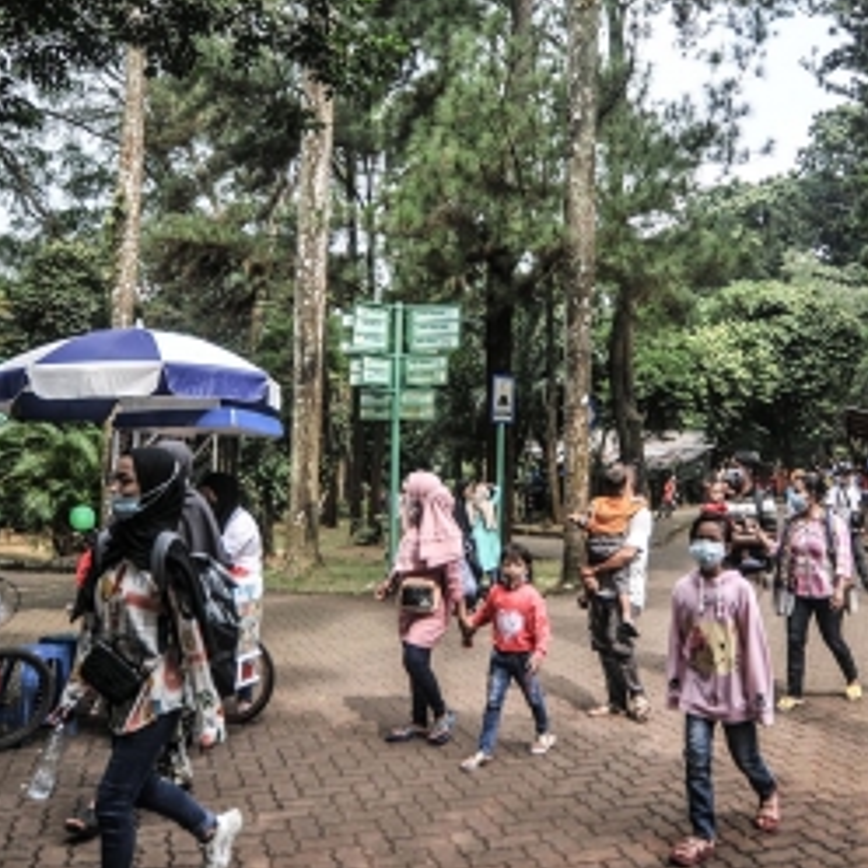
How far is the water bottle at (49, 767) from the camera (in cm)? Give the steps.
Edges: (67, 723), (33, 802)
Physical size: about 31.3 cm
Size in pixels = sqrt((67 - 33)^2 + (802 - 723)^2) = 86 px
Focal length: about 990 px
Distance from the camera = focal length * physical size / size in pixels = 990 * 31.3 / 86 = 360.3 cm
